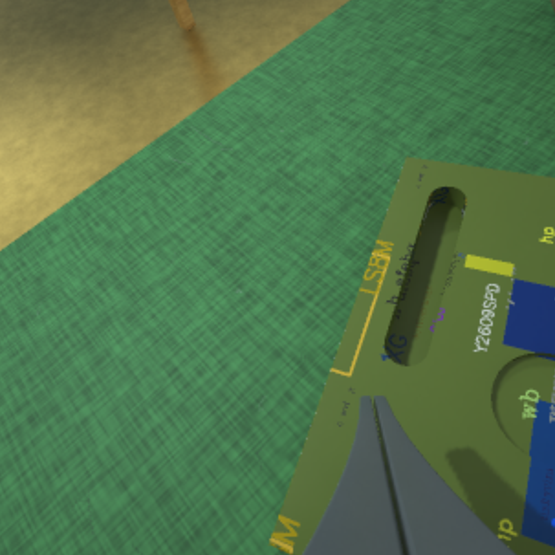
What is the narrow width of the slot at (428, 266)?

roughly 0.02 meters

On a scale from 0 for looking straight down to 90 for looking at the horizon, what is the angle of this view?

roughly 34 deg

